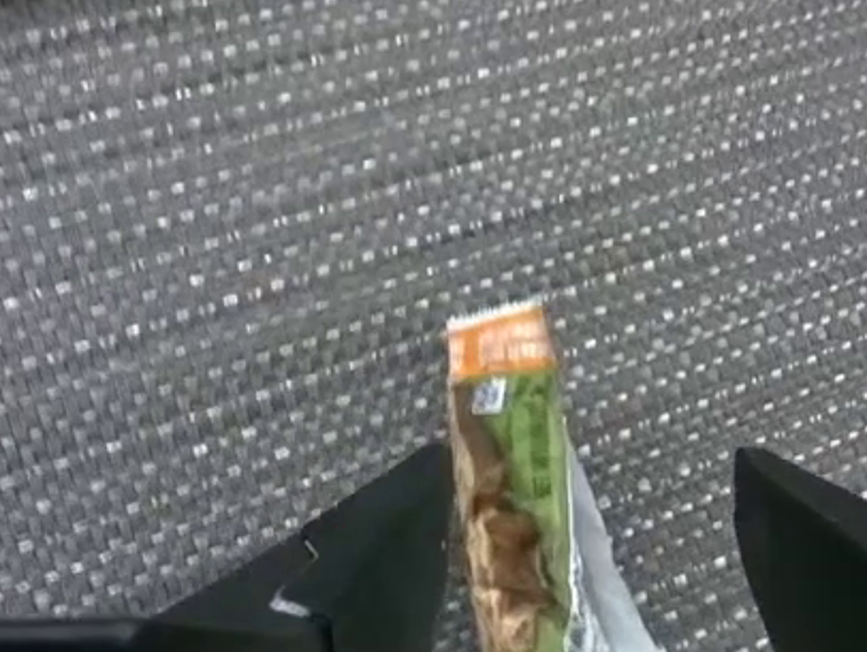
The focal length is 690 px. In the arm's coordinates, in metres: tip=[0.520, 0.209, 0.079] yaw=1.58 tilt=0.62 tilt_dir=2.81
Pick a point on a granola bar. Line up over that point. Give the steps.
Granola bar: pixel (509, 524)
Going straight down, the gripper lands at: (562, 481)
Error right in the image: about -0.009 m
Error up in the image: about -0.008 m
Image right, in the arm's axes = (cos(yaw), sin(yaw)) = (cos(1.58), sin(1.58)) = (-0.009, 1.000)
Image up, in the arm's axes = (-sin(yaw), cos(yaw)) = (-1.000, -0.009)
Move = error right * image right + error up * image up = -0.009 * (-0.009, 1.000) + (-0.008) * (-1.000, -0.009) = (0.008, -0.009) m
Goal = tip + move = (0.520, 0.209) + (0.008, -0.009) = (0.528, 0.200) m
Length of the move = sqrt(0.008^2 + (-0.009)^2) = 0.012 m
Lined up before the move (within 0.02 m)? 0.012 < 0.02, so yes
